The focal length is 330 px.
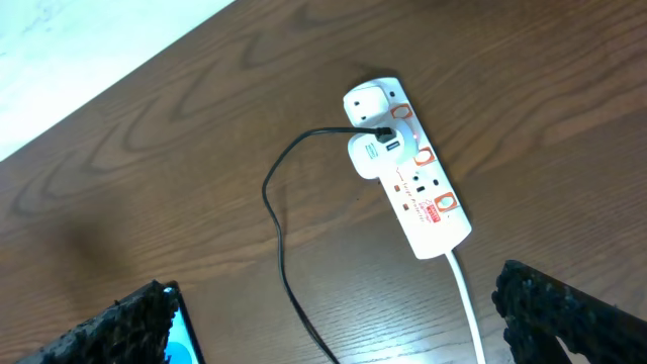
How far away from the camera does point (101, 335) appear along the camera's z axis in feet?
0.223

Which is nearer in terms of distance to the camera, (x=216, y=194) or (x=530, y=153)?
(x=530, y=153)

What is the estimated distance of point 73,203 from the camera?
0.554m

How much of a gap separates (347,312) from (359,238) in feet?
0.306

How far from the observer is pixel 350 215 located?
0.403 meters

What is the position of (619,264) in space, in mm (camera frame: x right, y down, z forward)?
(291, 82, 317)

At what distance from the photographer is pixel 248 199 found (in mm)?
448

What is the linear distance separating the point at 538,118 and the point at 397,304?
25.5cm

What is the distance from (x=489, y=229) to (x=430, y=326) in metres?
0.128

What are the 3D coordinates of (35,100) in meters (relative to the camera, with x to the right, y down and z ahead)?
(-0.441, -0.124, 0.504)

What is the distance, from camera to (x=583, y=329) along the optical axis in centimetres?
6.3

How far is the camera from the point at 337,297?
0.405 m

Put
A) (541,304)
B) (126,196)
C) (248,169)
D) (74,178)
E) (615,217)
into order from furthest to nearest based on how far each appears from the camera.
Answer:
(74,178) → (126,196) → (248,169) → (615,217) → (541,304)

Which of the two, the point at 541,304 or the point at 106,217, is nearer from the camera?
the point at 541,304

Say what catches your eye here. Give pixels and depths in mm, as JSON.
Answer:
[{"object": "white plug", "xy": [373, 155], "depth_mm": 336}]

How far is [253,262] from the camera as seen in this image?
1.453ft

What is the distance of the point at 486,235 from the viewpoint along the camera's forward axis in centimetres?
35.4

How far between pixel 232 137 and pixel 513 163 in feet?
1.149
